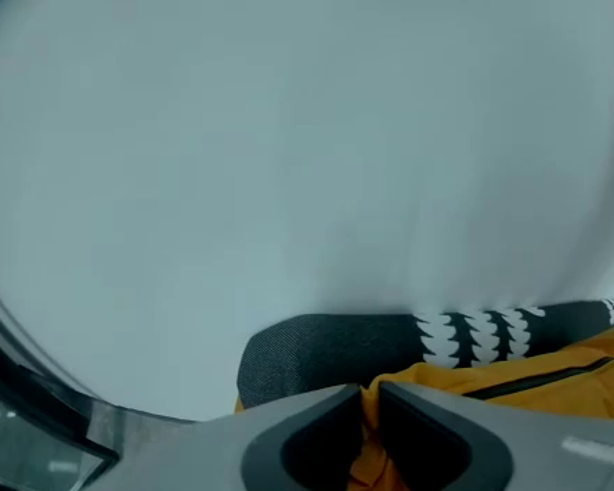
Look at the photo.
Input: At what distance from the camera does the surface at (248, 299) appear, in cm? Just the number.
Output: 20.3
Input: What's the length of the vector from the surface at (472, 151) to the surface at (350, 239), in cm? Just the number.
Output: 13.0
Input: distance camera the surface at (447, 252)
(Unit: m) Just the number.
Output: 0.169
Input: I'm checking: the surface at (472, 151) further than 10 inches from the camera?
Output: No.
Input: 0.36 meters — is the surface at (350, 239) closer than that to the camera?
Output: Yes.
